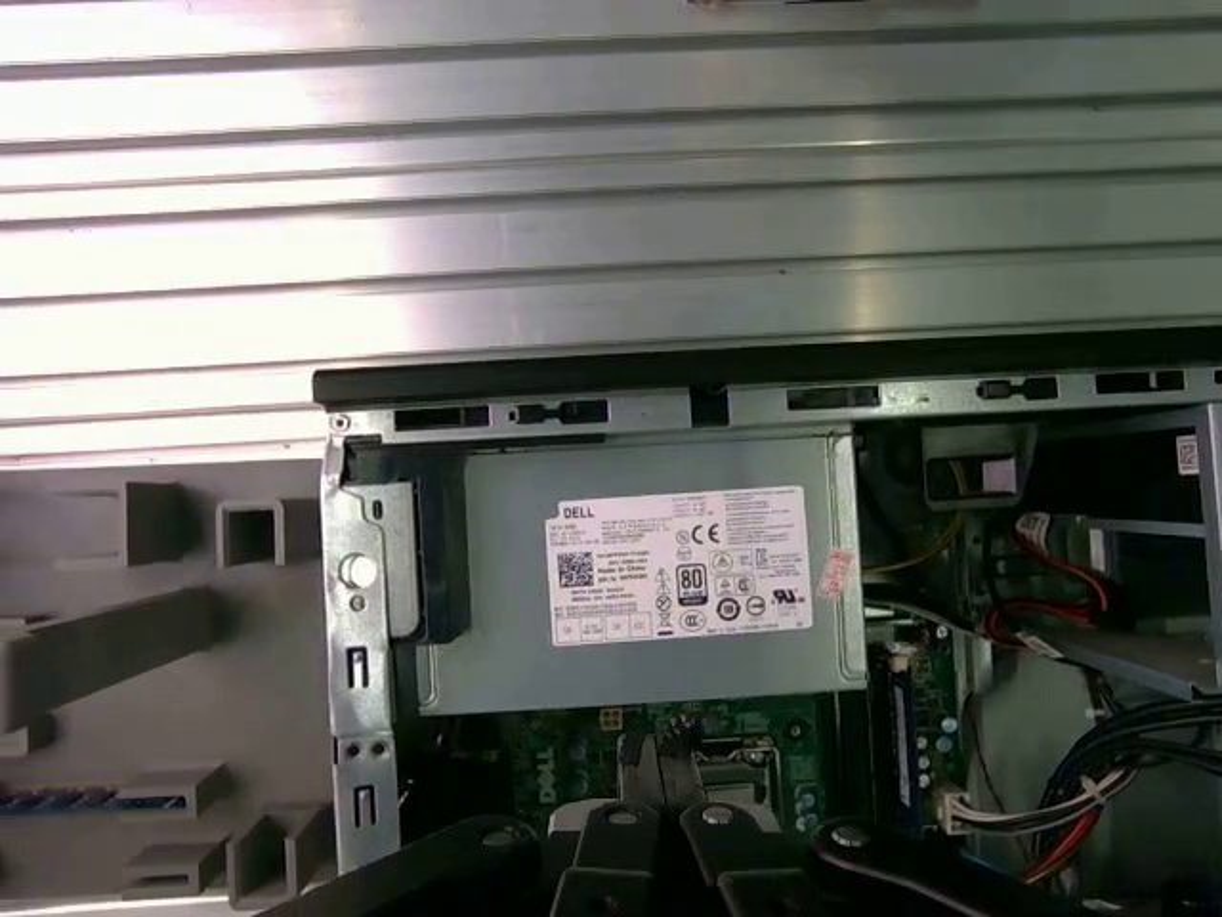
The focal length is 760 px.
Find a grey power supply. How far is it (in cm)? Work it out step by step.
Pixel: (642, 572)
Opposite edges: (470, 583), (823, 562)
Apparent span = sqrt((823 - 470)^2 + (583 - 562)^2) = 354 px
Physical span ≈ 10.4 cm
Distance = focal length * physical span / apparent span = 760 * 10.4 / 354 = 22.3 cm
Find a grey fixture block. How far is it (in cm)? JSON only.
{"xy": [115, 648], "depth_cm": 29.6}
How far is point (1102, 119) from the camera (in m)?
0.391
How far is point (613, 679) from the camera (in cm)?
22.3
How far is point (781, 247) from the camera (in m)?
0.388
